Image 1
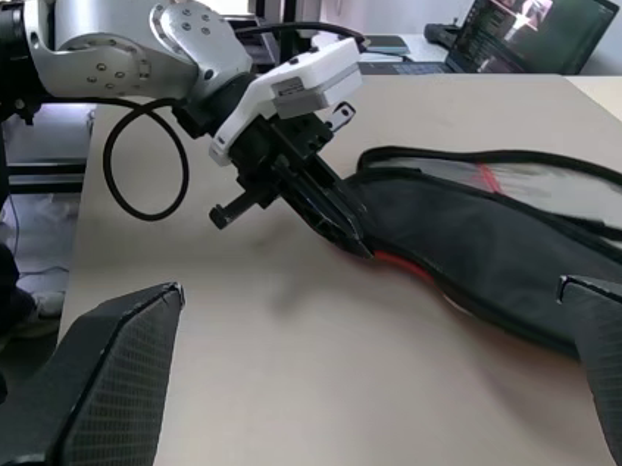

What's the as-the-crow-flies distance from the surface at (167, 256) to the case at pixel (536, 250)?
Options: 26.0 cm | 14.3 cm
26.0 cm
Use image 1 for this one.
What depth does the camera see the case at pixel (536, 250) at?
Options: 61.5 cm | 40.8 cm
40.8 cm
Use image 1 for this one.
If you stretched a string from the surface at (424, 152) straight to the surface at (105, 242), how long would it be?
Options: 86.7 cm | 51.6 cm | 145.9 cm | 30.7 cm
30.7 cm
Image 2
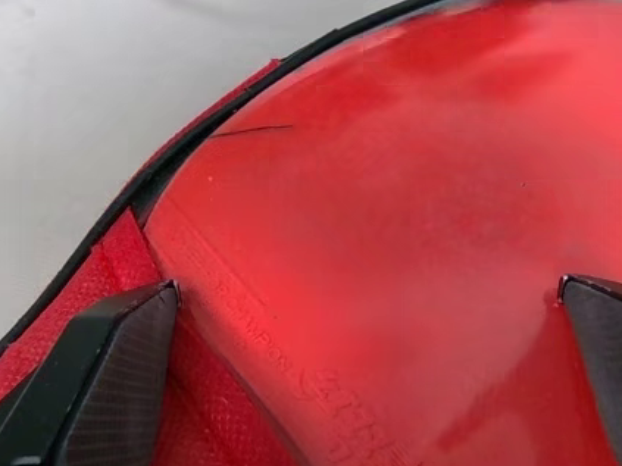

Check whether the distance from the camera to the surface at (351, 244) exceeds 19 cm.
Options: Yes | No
No
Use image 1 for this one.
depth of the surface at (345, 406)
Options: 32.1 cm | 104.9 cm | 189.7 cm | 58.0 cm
32.1 cm
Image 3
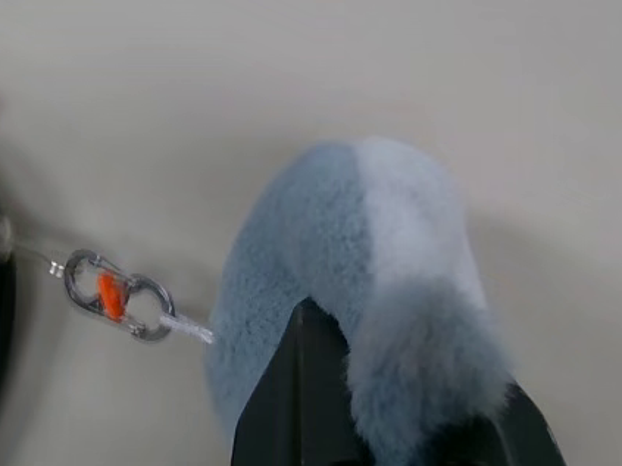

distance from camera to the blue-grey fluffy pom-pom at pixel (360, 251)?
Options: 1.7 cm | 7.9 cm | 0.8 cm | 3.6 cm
7.9 cm
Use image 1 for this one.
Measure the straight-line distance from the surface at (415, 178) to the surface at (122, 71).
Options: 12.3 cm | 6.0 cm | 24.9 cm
24.9 cm
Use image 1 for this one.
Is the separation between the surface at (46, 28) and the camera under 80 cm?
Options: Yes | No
Yes
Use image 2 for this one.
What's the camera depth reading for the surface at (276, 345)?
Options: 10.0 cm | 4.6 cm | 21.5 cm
10.0 cm
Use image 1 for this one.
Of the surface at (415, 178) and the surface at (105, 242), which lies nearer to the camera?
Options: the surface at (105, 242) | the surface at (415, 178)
the surface at (105, 242)
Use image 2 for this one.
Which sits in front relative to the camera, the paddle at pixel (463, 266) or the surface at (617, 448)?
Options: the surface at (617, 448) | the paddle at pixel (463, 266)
the surface at (617, 448)
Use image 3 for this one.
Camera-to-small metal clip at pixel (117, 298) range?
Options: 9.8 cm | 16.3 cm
16.3 cm
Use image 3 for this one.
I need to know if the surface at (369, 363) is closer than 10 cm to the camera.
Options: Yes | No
Yes
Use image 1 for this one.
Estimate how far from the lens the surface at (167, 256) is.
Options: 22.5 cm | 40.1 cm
40.1 cm
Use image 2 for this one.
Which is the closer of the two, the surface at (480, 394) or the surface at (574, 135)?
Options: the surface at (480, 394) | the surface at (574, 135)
the surface at (480, 394)
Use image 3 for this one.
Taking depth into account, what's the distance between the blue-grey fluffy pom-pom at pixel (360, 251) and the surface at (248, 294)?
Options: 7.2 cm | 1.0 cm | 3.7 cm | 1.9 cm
3.7 cm
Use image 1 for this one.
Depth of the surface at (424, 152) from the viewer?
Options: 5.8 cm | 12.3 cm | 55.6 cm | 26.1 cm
55.6 cm
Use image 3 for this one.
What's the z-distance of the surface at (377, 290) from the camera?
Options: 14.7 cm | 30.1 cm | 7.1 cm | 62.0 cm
7.1 cm
